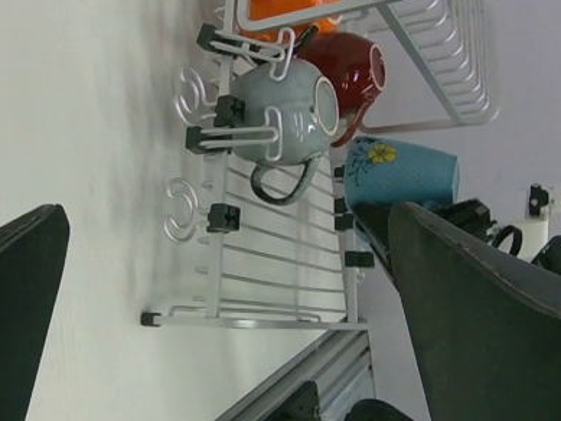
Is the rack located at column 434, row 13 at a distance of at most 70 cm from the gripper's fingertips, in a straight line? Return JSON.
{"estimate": true}
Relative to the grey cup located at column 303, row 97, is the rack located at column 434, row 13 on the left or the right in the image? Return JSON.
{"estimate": "right"}
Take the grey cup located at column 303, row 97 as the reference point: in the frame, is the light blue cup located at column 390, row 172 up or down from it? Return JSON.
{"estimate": "down"}
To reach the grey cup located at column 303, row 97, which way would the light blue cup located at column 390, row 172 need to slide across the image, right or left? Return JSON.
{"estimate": "left"}
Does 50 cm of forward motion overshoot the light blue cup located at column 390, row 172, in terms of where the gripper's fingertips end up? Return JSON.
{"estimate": true}
